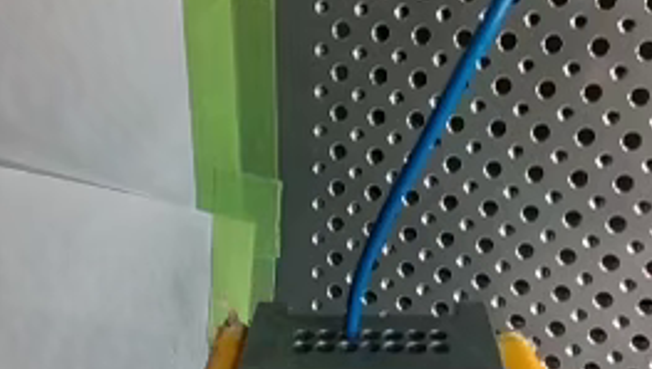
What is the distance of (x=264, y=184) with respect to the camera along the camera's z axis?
40.7cm

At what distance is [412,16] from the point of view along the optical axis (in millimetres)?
356

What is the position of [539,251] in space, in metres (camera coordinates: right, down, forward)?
(0.106, 0.033, 0.366)

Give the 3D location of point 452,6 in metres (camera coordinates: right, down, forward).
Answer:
(0.058, -0.082, 0.349)

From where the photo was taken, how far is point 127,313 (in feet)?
1.549

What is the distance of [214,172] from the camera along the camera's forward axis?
1.363 feet

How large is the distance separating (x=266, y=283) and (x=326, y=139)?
0.094 m

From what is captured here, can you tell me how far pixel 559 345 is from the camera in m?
0.376

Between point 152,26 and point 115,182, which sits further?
point 115,182

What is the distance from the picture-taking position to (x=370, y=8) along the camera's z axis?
0.362 metres

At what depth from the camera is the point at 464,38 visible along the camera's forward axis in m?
0.351

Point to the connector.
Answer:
(368, 357)

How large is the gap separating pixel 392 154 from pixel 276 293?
0.110 metres

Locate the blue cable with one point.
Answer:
[415,167]

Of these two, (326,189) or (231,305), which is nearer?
(326,189)

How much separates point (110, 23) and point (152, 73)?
0.034m

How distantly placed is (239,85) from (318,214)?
0.258 feet

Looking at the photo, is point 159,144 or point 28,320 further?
point 28,320

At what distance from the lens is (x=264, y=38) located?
0.384 meters
